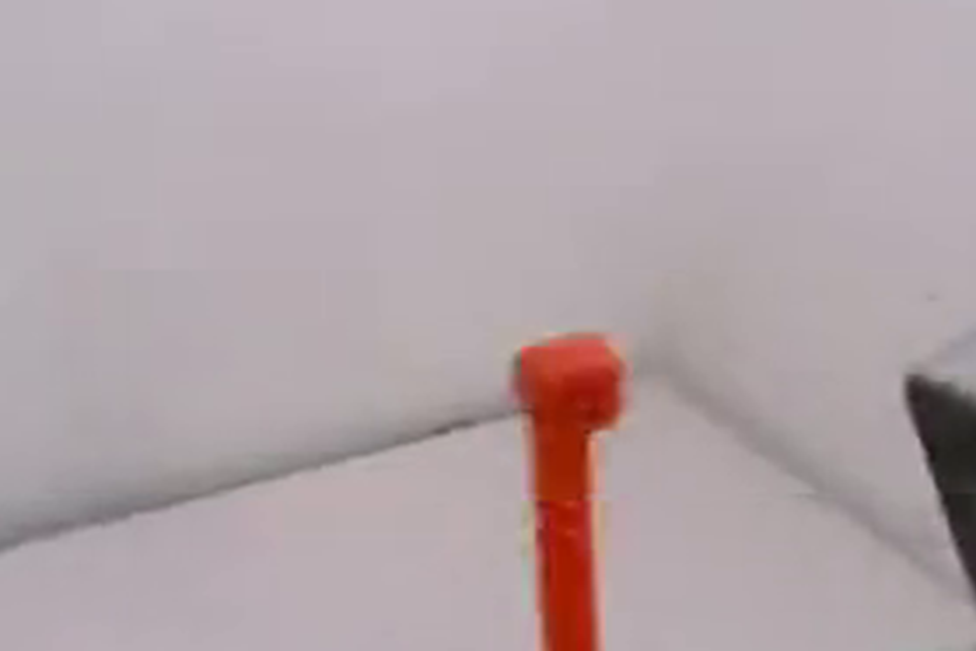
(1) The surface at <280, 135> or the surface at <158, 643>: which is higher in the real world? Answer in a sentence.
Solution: It's the surface at <280, 135>.
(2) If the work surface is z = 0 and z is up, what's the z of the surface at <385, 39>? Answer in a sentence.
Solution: Its height is 260 millimetres.
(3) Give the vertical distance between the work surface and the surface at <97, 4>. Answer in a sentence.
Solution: Its height is 267 millimetres.
